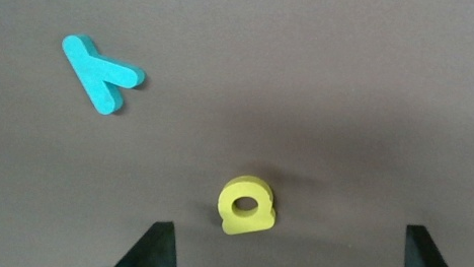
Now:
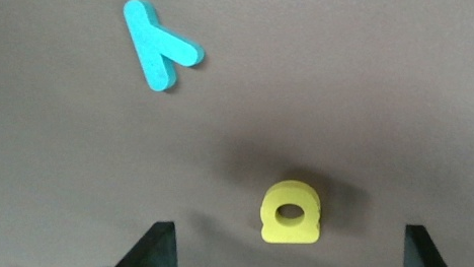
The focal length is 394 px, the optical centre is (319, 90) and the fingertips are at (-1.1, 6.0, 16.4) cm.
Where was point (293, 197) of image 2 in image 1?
[246, 190]
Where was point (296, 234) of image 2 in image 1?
[253, 223]
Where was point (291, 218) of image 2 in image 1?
[247, 210]
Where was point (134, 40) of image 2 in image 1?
[76, 71]
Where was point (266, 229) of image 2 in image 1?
[226, 223]
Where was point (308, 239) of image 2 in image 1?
[264, 226]
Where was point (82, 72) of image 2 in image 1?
[33, 107]
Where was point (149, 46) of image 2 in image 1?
[92, 75]
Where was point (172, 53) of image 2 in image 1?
[114, 78]
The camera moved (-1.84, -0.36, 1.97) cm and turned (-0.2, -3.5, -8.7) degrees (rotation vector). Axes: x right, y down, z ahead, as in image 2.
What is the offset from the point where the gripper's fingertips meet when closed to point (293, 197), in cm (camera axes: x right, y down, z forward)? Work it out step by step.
In image 1: (246, 190)
Lens distortion: small
With the camera's turn undone = (246, 190) rotated by (0.2, 3.5, 8.7) degrees = (257, 177)
Disparity in x = 257 − 293 = -36 px
Pixels from centre = 257 − 319 = -62 px
Depth = (focal length × move right − pixels from centre × move ahead) ÷ disparity = (394 × (-1.84) − (-62) × 1.97) ÷ (-36) = (-724.96 − (-122.14)) ÷ (-36) = -602.82 ÷ (-36) = 16.7 cm
Right of the camera = (x − centre x) × depth ÷ focal length = (293 − 319) × 16.7 ÷ 394 = -1.1 cm
Down from the camera = (y − centre y) × depth ÷ focal length = (197 − 90) × 16.7 ÷ 394 = 4.5 cm
Offset = (right, down, depth) − fingertips = (-1.1, 4.5, 16.7) − (-1.1, 6.0, 16.4) = (0.0, -1.5, 0.3) cm
Would the fingertips close on that exact spot? maybe
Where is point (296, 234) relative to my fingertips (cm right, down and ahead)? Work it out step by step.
In image 1: (253, 223)
Lens distortion: small
With the camera's turn undone = (253, 223) rotated by (0.2, 3.5, 8.7) degrees = (259, 211)
Disparity in x = 259 − 296 = -37 px
Pixels from centre = 259 − 319 = -60 px
Depth = (focal length × move right − pixels from centre × move ahead) ÷ disparity = (394 × (-1.84) − (-60) × 1.97) ÷ (-37) = (-724.96 − (-118.2)) ÷ (-37) = -606.76 ÷ (-37) = 16.4 cm
Right of the camera = (x − centre x) × depth ÷ focal length = (296 − 319) × 16.4 ÷ 394 = -1.0 cm
Down from the camera = (y − centre y) × depth ÷ focal length = (234 − 90) × 16.4 ÷ 394 = 6.0 cm
Offset = (right, down, depth) − fingertips = (-1.0, 6.0, 16.4) − (-1.1, 6.0, 16.4) = (0.1, 0.0, 0.0) cm
Would the fingertips close on that exact spot? yes
